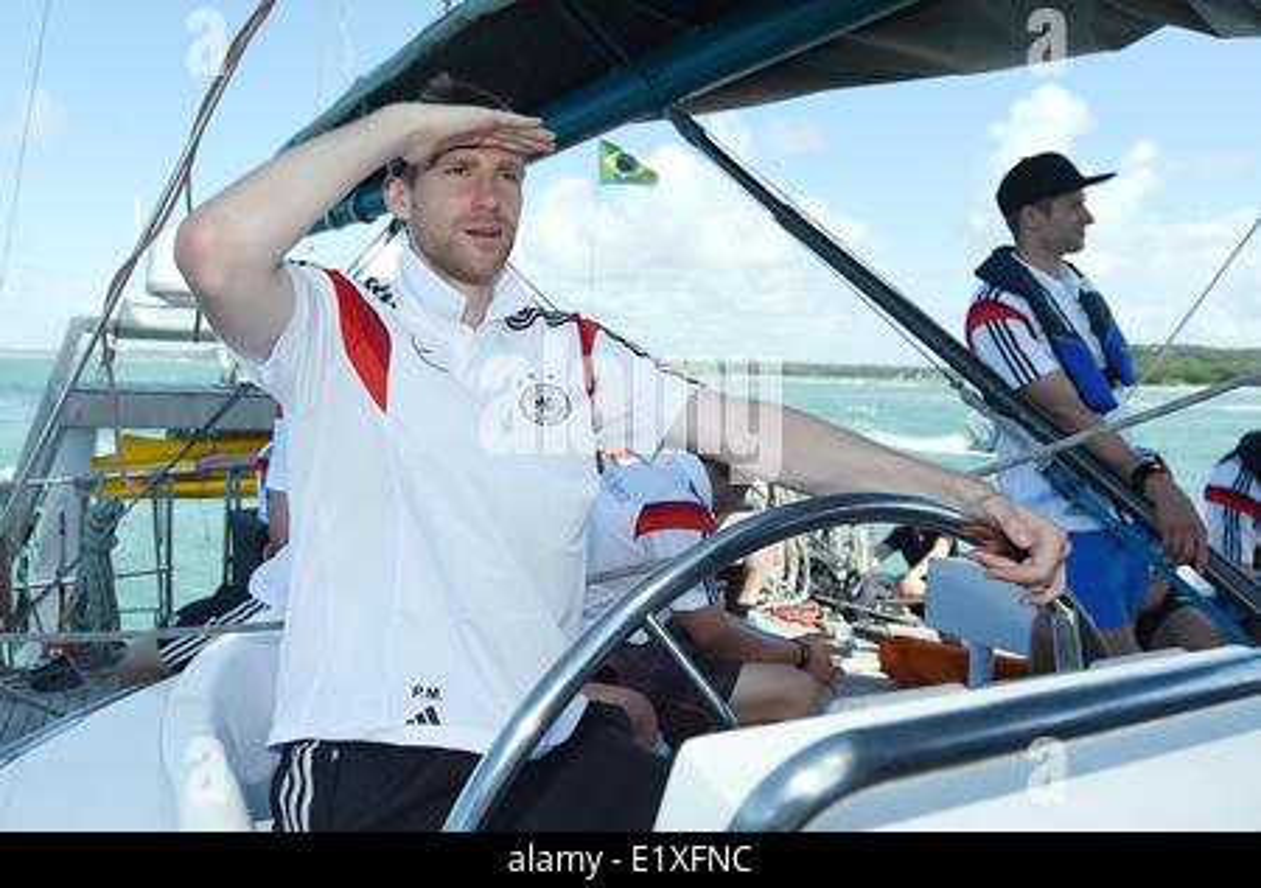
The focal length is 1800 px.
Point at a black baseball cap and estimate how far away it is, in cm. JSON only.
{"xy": [1041, 180], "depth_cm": 387.0}
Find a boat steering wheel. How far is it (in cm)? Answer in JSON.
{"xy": [657, 600], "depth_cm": 231.2}
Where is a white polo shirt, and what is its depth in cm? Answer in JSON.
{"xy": [438, 500], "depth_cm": 256.2}
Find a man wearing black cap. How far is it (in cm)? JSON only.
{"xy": [1069, 382], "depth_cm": 368.9}
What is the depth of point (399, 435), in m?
2.57
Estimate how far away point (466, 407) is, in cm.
262.8
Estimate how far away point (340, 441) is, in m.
2.56
